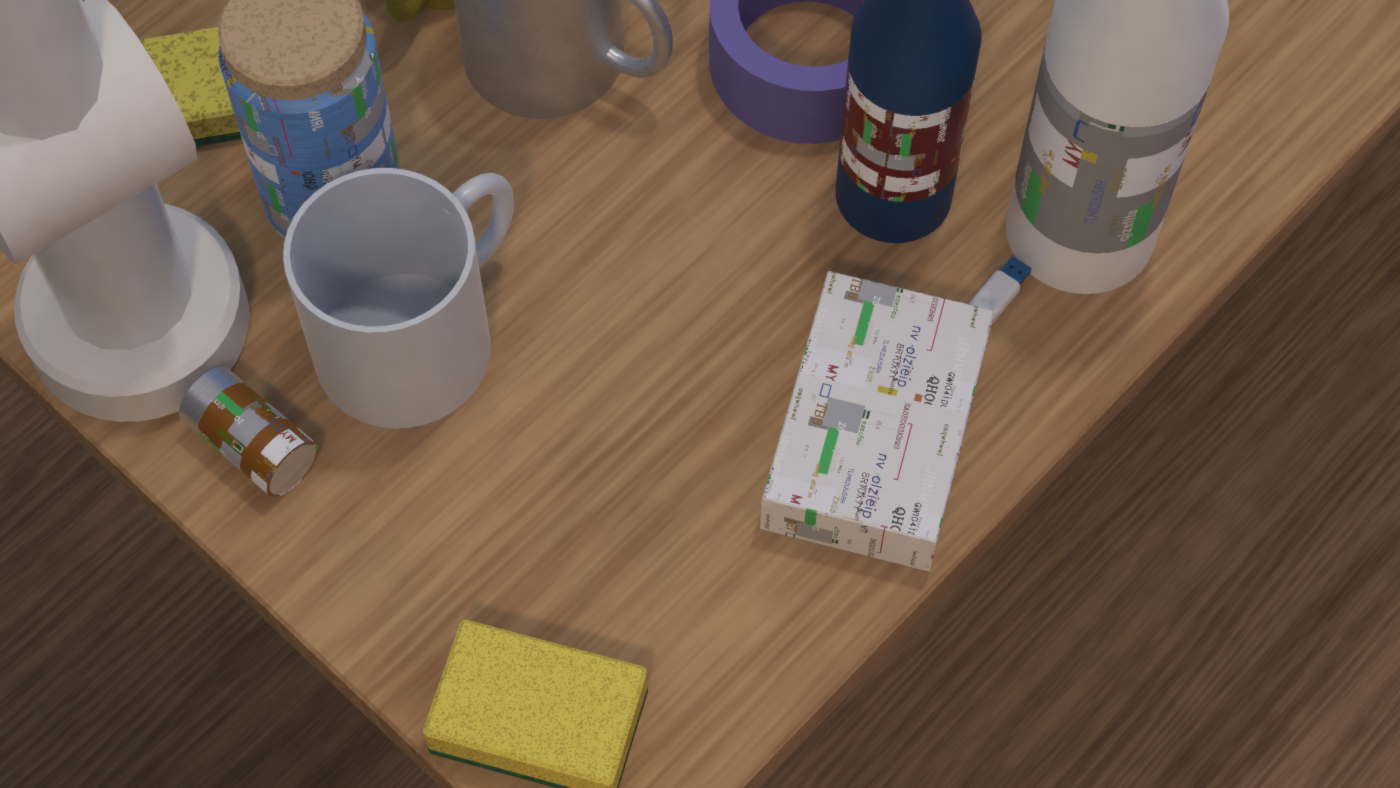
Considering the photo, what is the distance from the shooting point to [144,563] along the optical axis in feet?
7.03

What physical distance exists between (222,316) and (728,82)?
284mm

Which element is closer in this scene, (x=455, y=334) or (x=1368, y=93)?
(x=455, y=334)

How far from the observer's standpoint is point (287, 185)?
1.14m

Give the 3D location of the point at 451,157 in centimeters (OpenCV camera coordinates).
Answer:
(-12.8, -12.2, 122.1)

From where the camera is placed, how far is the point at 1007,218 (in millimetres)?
1197

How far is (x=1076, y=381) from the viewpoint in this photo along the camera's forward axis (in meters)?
1.16

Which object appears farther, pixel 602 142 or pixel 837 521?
pixel 602 142

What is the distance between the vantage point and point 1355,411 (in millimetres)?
2217

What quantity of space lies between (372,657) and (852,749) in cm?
102.7

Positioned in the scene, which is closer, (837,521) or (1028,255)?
(837,521)

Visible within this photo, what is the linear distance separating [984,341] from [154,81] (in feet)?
1.33

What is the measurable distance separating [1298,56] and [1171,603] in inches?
37.64

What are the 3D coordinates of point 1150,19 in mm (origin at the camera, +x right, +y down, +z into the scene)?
(190, -158, 1001)

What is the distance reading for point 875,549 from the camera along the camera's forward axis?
1.11 metres

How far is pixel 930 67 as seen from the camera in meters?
1.07

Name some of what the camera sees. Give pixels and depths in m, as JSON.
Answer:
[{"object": "USB stick", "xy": [1002, 287], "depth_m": 1.176}, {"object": "box", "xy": [876, 421], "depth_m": 1.113}]

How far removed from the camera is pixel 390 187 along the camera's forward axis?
111.3cm
